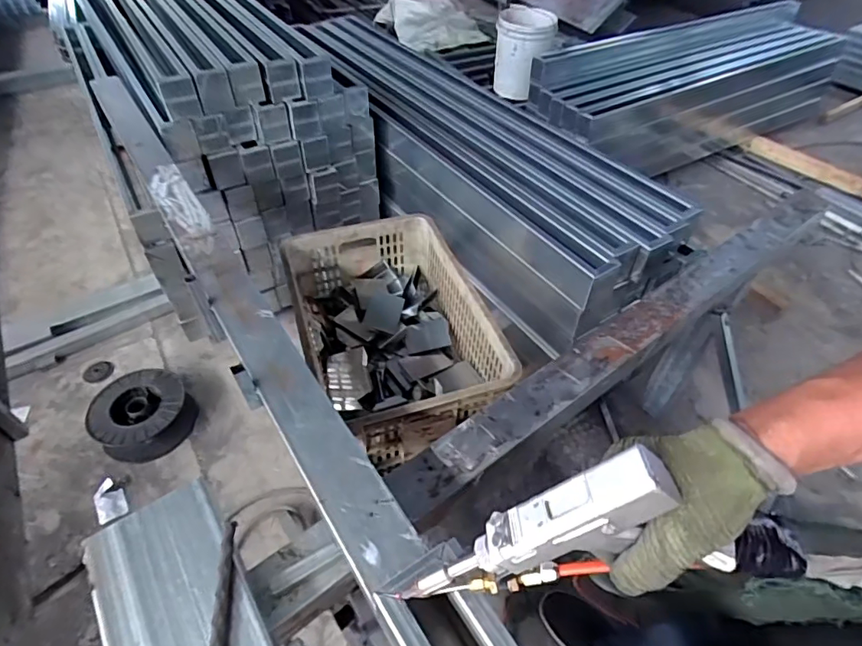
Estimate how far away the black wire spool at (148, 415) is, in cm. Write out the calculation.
Endpoints: (91, 437), (181, 379)
Real size ~ 32.0 cm
Size in the image = sqrt((181 - 91)**2 + (437 - 379)**2) = 107 px
Focal length ~ 500 px
Depth = focal length * real size / size in the image = 500 * 32.0 / 107 = 149.5 cm
